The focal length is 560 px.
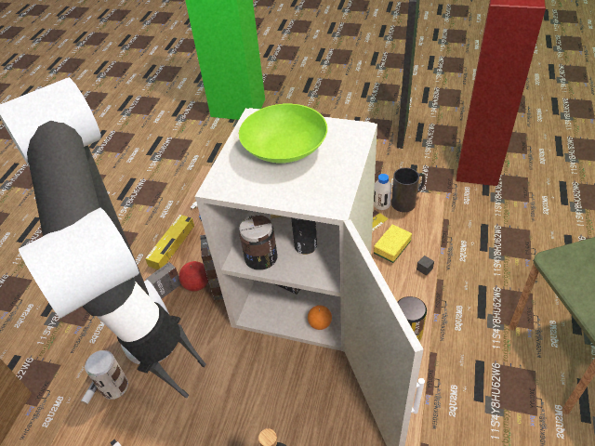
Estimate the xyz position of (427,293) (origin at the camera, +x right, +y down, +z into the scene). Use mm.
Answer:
(343, 186, 1476)

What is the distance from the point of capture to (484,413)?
2.101m

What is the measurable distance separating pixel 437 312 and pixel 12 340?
1.869 m

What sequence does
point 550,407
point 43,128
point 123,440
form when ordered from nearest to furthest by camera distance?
1. point 43,128
2. point 123,440
3. point 550,407

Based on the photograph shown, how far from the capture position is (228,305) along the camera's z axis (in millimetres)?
1368

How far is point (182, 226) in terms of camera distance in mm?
1651

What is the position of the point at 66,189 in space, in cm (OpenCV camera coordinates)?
(-31.8, -4.7, 76.7)

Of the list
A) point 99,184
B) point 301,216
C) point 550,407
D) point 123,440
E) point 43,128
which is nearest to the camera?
point 43,128

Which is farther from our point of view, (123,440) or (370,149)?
(123,440)

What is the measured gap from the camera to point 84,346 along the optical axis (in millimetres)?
2417

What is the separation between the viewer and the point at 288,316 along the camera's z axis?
1437mm

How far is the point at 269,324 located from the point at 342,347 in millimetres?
198

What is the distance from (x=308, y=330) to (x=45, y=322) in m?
1.619

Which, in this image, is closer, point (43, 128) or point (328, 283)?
point (43, 128)

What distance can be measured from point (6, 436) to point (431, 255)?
1.781 meters

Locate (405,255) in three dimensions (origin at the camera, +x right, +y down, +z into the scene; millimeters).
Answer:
(304, 93, 1567)

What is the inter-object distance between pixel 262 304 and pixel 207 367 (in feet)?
0.705

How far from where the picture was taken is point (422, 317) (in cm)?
130.0

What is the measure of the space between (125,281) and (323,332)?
727 millimetres

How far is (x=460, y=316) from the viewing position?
2396 millimetres

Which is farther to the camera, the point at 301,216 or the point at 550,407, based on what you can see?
the point at 550,407

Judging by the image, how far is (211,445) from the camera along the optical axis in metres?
1.236

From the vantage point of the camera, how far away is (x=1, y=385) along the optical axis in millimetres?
2094
